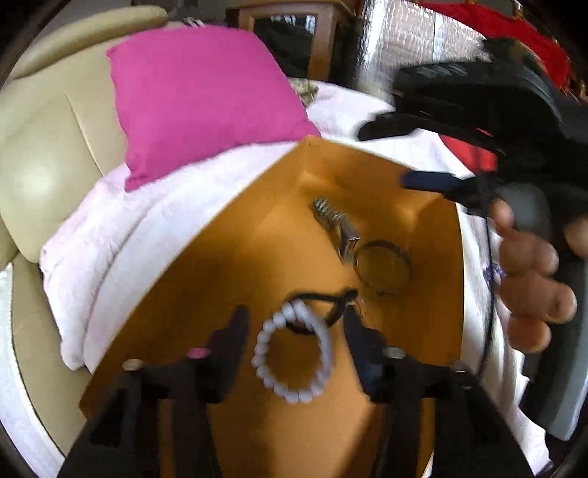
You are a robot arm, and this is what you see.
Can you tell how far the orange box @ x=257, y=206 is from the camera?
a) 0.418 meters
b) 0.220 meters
b

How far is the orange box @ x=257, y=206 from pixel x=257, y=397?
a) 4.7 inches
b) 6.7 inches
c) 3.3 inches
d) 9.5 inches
b

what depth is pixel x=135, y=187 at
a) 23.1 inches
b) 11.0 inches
b

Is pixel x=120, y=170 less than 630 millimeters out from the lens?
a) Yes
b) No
a

